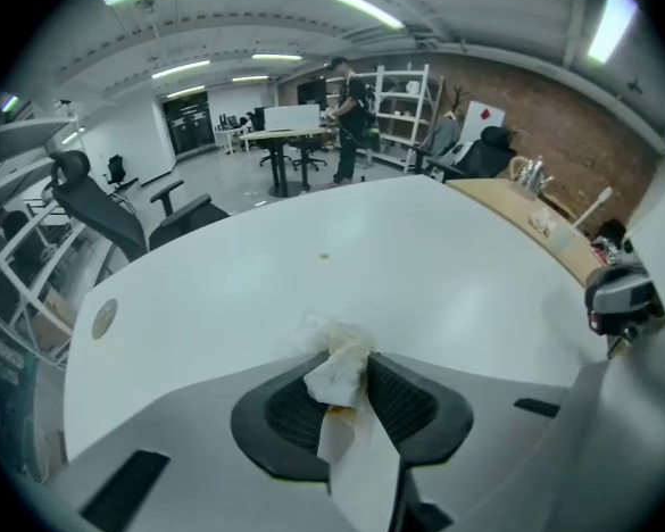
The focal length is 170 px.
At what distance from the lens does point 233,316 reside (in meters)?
0.134

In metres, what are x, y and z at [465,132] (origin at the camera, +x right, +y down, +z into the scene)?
(1.919, -2.024, 1.751)

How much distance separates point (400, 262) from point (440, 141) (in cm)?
328.3

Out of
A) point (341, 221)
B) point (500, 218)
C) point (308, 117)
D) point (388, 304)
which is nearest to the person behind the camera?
point (388, 304)

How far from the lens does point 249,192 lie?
2211mm

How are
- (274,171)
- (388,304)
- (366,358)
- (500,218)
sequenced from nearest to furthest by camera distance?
(366,358) → (388,304) → (500,218) → (274,171)

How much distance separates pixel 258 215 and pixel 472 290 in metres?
0.296

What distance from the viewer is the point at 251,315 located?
13.6 centimetres

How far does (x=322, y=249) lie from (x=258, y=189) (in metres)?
2.564

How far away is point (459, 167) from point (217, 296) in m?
1.619

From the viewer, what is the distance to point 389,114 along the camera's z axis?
2619 millimetres

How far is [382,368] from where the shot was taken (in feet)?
0.260

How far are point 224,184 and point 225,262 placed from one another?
3.184 meters

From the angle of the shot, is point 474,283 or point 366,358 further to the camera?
point 474,283

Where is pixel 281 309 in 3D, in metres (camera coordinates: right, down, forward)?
(-0.043, 0.037, 0.141)

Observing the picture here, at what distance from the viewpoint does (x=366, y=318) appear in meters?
0.135

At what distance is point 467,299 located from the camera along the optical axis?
0.479 feet

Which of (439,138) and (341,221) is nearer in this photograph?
(341,221)

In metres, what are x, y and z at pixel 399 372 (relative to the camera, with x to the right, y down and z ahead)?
(0.031, 0.051, 0.070)

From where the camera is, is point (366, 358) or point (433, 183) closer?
point (366, 358)

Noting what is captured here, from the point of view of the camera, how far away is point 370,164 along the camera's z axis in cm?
327.0

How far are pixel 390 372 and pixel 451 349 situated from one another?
0.081 meters

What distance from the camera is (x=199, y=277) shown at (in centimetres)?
16.2
